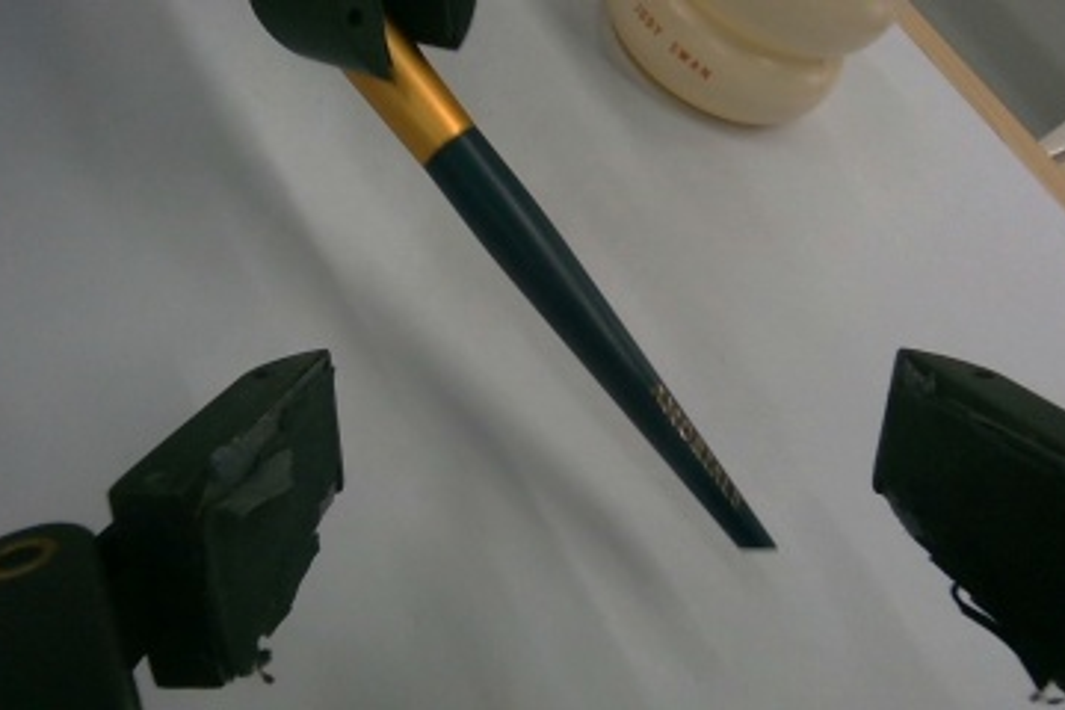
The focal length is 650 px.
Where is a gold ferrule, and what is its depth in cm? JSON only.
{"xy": [409, 96], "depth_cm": 11.2}
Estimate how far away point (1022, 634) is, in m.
0.069
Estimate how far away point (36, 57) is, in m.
0.160
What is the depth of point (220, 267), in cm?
15.2
